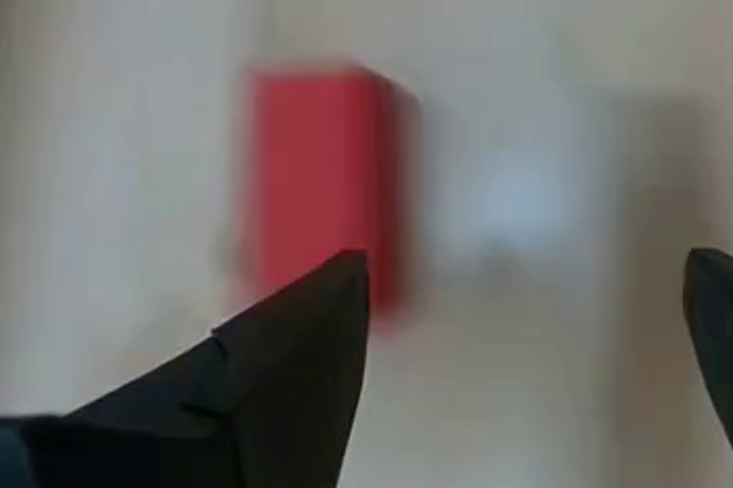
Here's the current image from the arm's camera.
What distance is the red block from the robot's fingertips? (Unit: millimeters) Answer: 61
